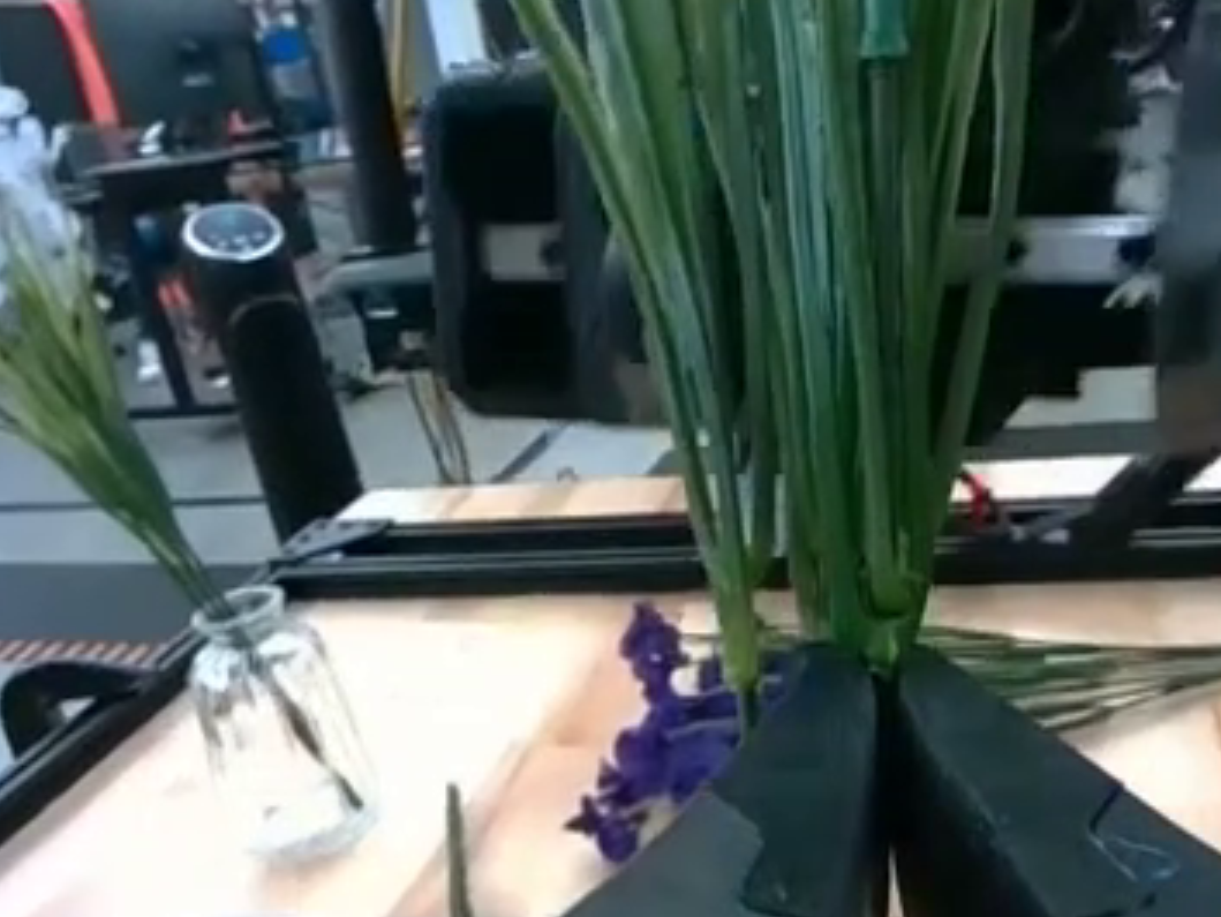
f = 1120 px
From the image, estimate how long the vase @ (288,759) really is. I need it in millimetres. Just the number.

119

Tell me the distance from the viewpoint to the vase @ (288,759). I need it in millimetres. Just the number.

463

